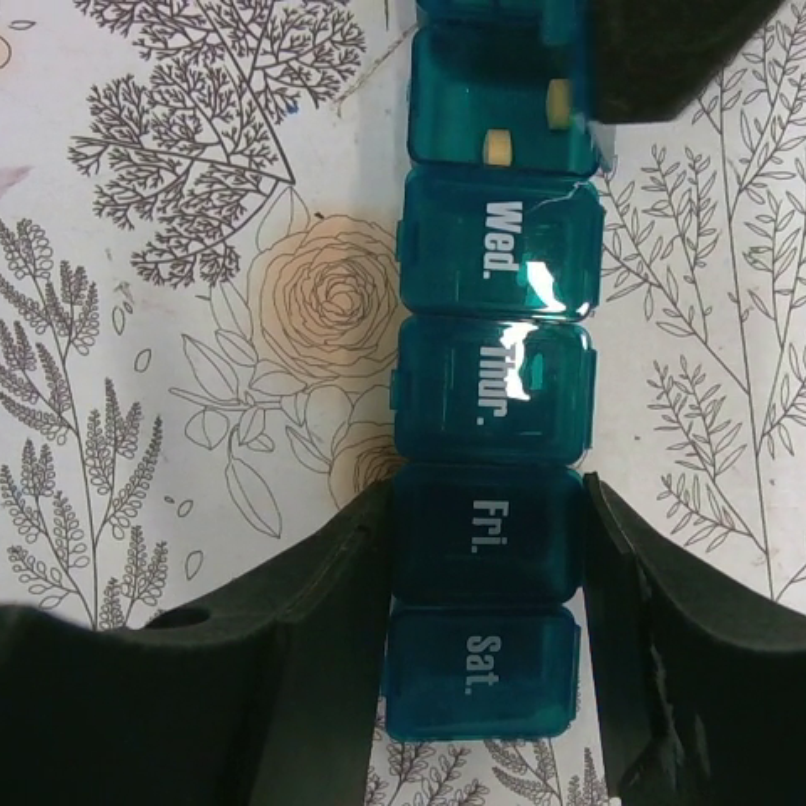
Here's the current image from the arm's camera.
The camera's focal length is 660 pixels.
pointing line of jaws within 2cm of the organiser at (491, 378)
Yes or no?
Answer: no
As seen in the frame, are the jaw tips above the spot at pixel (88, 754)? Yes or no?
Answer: Yes.
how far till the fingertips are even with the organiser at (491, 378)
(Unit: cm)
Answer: Something like 0.6cm.
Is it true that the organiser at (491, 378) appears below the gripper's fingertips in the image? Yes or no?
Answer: No.
